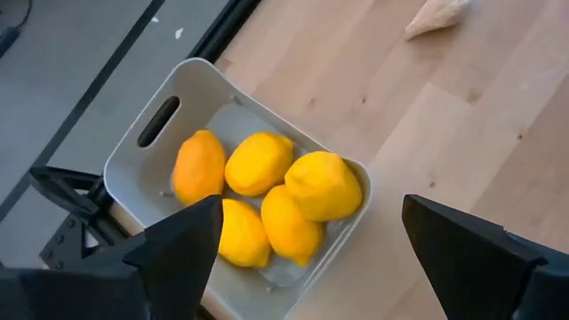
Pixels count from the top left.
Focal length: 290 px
How far does the hand need to go straight ahead to be even with the grey basket at 133,152? Answer: 14.9 cm
What's the lateral misalignment of the grey basket at 133,152 relative to the jaws? Answer: left: 14.9 cm
